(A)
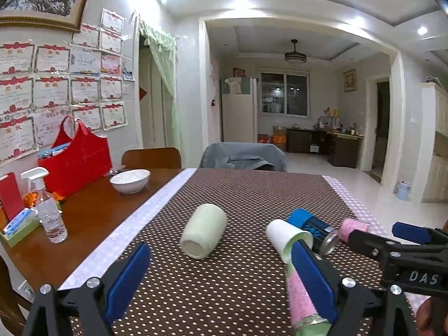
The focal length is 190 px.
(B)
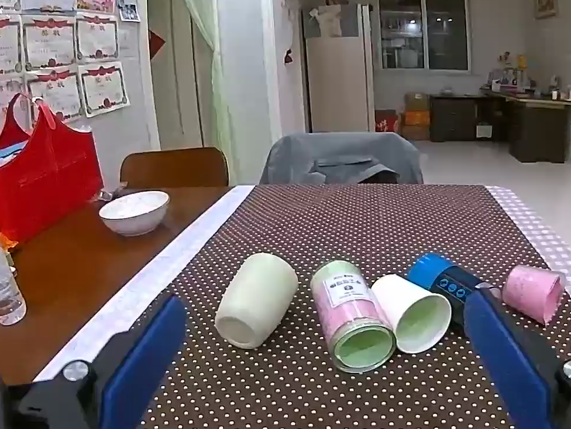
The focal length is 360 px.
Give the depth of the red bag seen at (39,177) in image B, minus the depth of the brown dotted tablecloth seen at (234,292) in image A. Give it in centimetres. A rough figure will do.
41 centimetres
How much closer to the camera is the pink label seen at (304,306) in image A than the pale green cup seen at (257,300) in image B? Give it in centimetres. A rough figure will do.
17 centimetres
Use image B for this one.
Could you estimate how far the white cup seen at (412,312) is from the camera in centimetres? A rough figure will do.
37 centimetres
